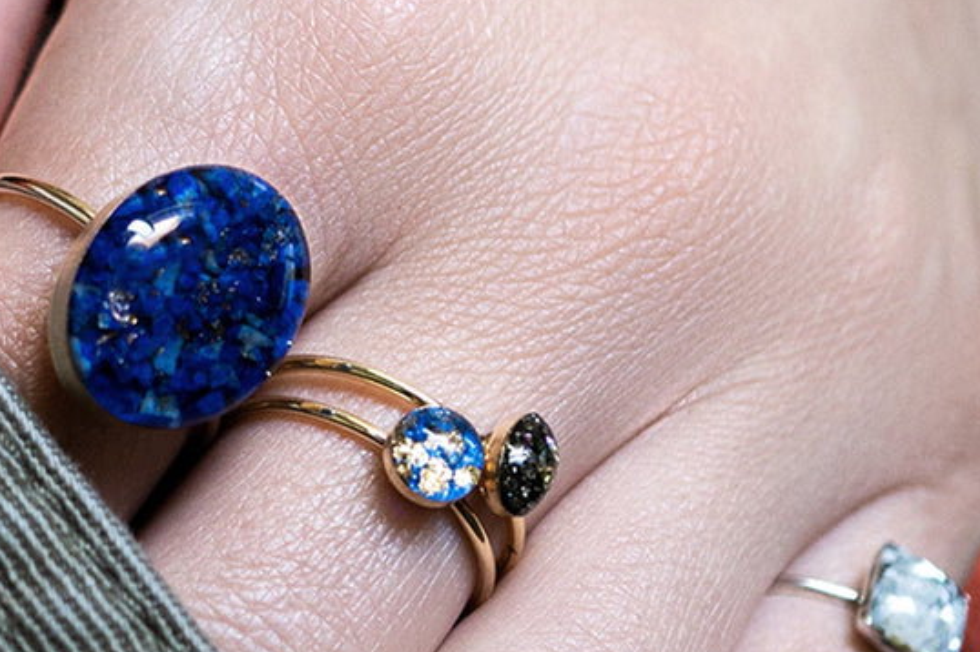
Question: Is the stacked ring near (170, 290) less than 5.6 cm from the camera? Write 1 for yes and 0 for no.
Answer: 0

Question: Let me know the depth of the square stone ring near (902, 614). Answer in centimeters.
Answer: The square stone ring near (902, 614) has a depth from the camera of 16.0 cm.

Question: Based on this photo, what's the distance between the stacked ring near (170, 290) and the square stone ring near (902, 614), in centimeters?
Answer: Taking depth into account, the stacked ring near (170, 290) and the square stone ring near (902, 614) are 5.5 cm apart.

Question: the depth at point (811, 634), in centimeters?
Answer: Measured from the camera, point (811, 634) is 15.8 cm away.

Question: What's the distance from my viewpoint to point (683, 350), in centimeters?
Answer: The distance between the lens and point (683, 350) is 15.8 cm.

